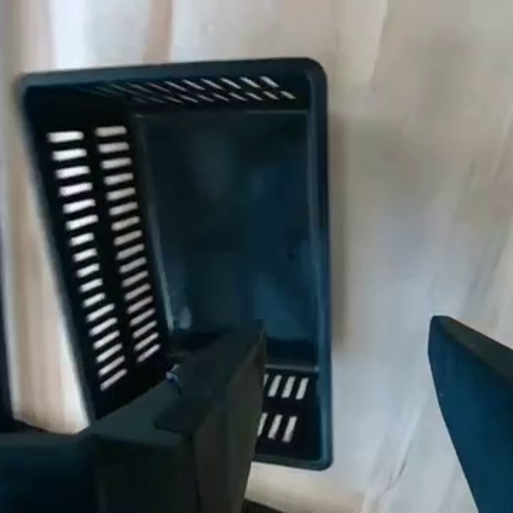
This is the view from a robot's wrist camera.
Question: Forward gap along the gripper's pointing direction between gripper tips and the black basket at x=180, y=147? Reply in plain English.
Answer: The black basket at x=180, y=147 lies ahead of the gripper tips, along the gripper axis, by 11.7 cm.

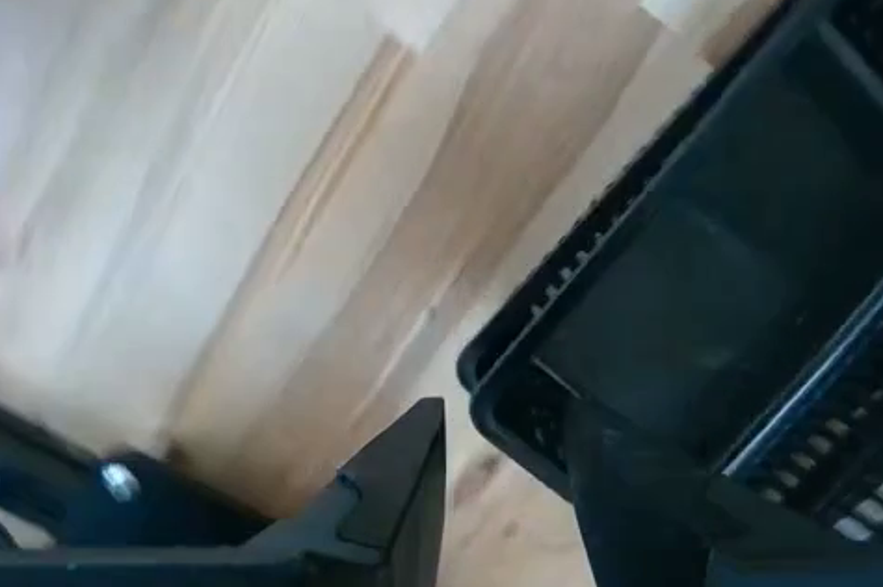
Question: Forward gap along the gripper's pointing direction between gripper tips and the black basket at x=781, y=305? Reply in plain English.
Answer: The black basket at x=781, y=305 lies ahead of the gripper tips, along the gripper axis, by 9.3 cm.

